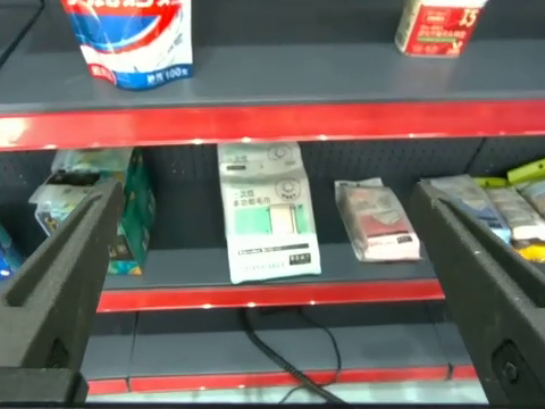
Depth reading at the surface at <218, 43>?
[A] 1.832 m
[B] 0.505 m
[C] 0.265 m
[D] 0.962 m
B
Please report how much more distance separates the camera from the surface at <294, 348> than from the surface at <27, 108>.
[A] 0.630 m
[B] 0.340 m
A
Camera-wise, the surface at <450, 385> or the surface at <38, 211>, which is closer?
[A] the surface at <38, 211>
[B] the surface at <450, 385>
A
How far apart are the surface at <268, 290> and the surface at <281, 284> in real space, point to point?
[A] 0.043 m
[B] 0.026 m
B
Need depth of the surface at <268, 290> from the camera.
[A] 0.698 m
[B] 1.451 m
A
